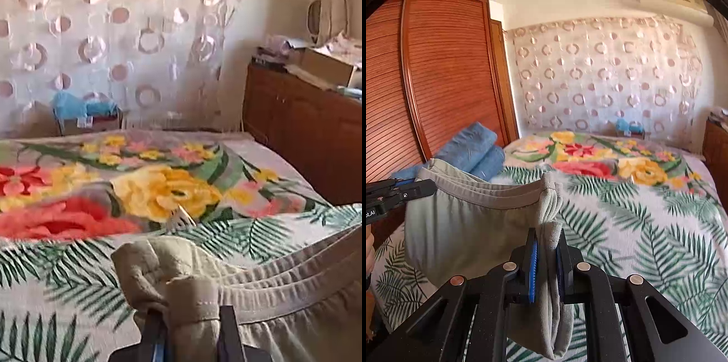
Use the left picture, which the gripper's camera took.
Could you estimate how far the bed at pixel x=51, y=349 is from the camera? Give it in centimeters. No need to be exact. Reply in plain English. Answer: The estimated depth of the bed at pixel x=51, y=349 from the camera is 25 centimeters.
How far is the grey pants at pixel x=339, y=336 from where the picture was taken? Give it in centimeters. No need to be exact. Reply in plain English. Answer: The grey pants at pixel x=339, y=336 appears at a camera distance of 13 centimeters.
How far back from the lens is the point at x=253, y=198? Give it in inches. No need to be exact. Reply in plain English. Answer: The depth of the point at x=253, y=198 is 42 inches.
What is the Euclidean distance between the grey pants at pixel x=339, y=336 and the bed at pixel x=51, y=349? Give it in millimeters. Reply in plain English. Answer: The grey pants at pixel x=339, y=336 and the bed at pixel x=51, y=349 are 205 millimeters apart.
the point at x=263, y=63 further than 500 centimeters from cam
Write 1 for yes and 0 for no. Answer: 0
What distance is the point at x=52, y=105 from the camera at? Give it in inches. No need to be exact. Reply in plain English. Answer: In camera coordinates, the point at x=52, y=105 has a depth of 73 inches.
